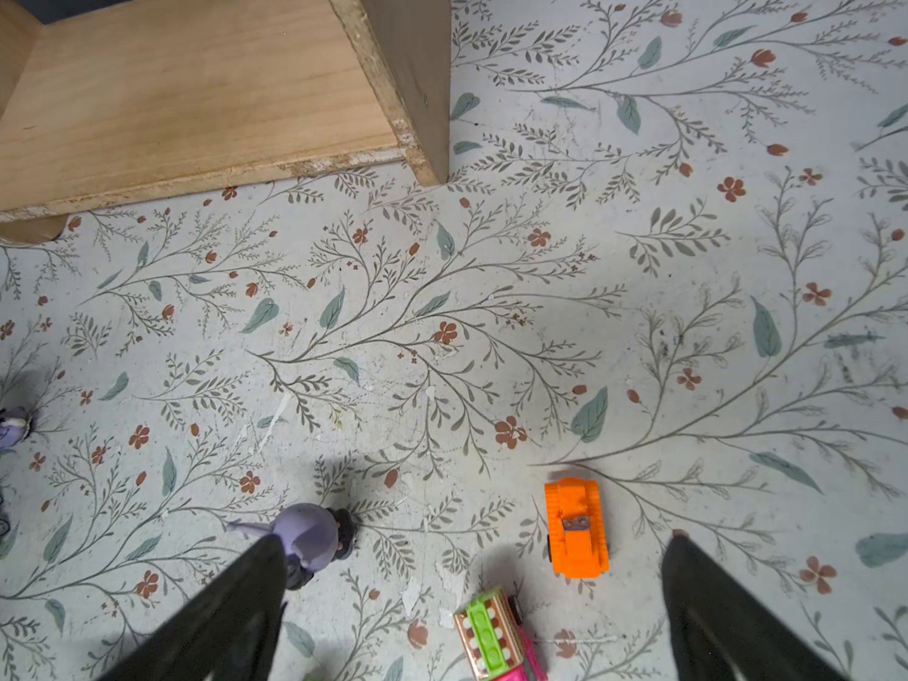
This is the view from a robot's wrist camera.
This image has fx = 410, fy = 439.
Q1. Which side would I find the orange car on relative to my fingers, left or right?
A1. Right

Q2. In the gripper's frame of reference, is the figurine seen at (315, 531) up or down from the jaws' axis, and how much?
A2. 0.10 m down

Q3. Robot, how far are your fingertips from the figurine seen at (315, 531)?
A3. 0.15 m

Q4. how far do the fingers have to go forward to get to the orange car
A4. 0.07 m

